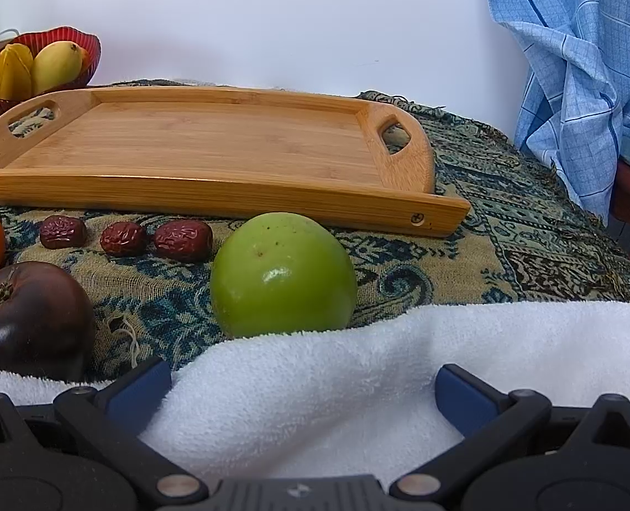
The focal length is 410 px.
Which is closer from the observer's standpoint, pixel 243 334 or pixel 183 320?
pixel 243 334

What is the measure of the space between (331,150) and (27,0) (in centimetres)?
79.5

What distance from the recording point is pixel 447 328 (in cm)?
15.0

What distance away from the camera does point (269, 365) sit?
4.71 inches

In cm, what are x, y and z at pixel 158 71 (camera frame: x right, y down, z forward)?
(-29.1, -35.1, 68.6)

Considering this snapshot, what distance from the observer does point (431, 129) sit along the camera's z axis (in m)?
0.497

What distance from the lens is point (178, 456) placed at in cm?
9.3

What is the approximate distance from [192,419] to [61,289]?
72mm

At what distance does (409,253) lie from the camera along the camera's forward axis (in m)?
0.228

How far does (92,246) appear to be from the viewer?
0.658ft

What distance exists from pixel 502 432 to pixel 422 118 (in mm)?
546

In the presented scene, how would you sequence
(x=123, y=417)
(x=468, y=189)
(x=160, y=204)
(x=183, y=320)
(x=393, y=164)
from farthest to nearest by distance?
(x=468, y=189)
(x=393, y=164)
(x=160, y=204)
(x=183, y=320)
(x=123, y=417)

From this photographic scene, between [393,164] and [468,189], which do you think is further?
[468,189]

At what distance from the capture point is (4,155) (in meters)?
0.258

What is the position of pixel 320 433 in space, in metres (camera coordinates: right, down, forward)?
(0.002, 0.052, 0.112)

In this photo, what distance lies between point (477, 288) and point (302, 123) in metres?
0.249

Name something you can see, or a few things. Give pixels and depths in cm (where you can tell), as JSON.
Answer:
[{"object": "red glass bowl", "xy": [84, 49]}, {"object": "green apple", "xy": [283, 276], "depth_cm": 13.8}, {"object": "bamboo tray", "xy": [205, 186], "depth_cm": 22.0}]

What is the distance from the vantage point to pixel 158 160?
278mm
